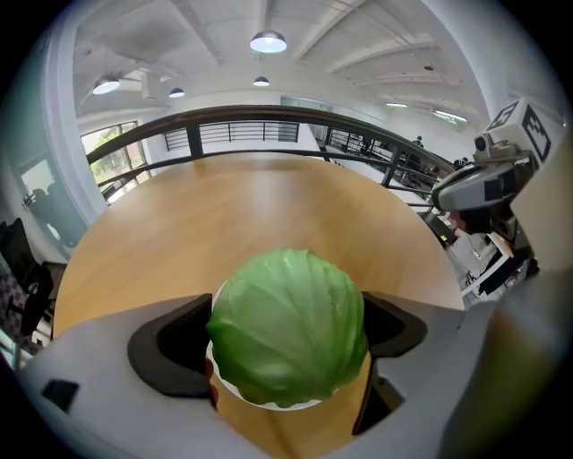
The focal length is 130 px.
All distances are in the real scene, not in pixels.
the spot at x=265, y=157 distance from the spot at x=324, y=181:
30 centimeters
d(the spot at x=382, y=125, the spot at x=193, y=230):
898 centimeters
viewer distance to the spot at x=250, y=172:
38 centimeters
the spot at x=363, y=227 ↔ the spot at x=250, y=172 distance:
34 centimeters
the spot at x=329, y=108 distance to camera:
452 centimeters
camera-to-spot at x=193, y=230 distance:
20 centimeters
